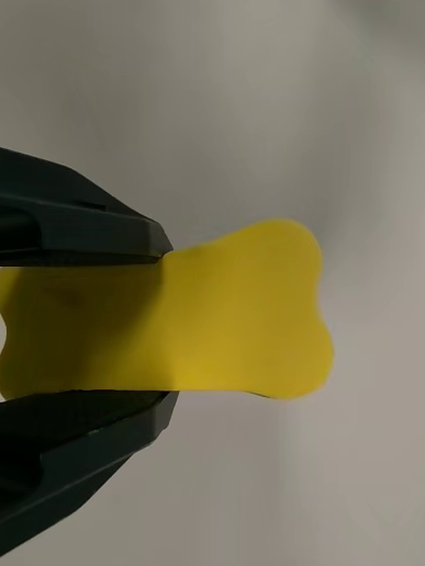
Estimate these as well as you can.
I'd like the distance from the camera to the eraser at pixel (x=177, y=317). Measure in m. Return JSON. {"answer_m": 0.086}
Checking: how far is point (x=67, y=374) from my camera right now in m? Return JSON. {"answer_m": 0.086}
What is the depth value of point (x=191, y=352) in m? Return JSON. {"answer_m": 0.086}
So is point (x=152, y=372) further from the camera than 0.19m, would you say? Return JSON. {"answer": false}
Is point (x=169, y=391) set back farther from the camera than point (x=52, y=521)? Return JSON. {"answer": true}
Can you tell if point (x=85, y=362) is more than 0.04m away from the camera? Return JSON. {"answer": true}
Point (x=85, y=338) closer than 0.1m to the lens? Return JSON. {"answer": true}
